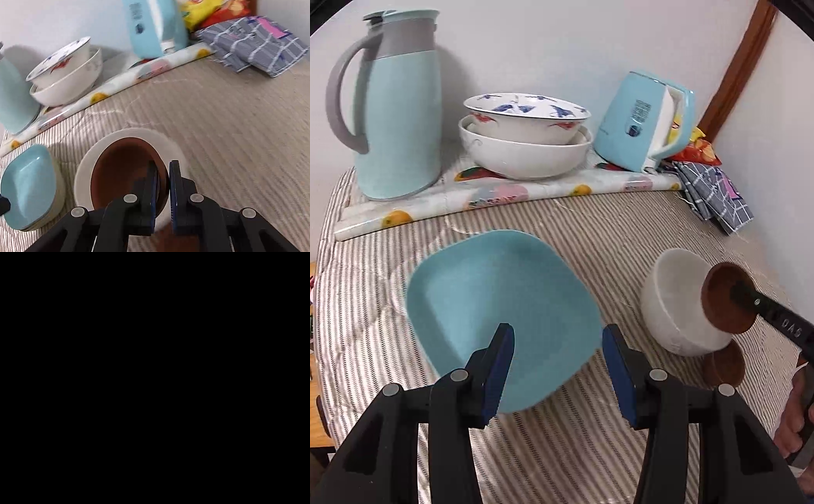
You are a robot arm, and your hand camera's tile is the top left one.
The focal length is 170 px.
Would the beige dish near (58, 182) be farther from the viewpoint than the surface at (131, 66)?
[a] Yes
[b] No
[b]
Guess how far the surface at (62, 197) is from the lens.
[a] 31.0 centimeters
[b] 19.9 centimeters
[b]
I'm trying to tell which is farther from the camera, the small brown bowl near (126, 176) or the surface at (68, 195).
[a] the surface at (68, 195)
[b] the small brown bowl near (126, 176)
[a]
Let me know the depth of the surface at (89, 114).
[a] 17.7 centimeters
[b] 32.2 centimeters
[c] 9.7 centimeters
[b]
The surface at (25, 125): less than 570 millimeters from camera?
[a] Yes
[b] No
[a]
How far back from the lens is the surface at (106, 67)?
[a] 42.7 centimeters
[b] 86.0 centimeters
[a]
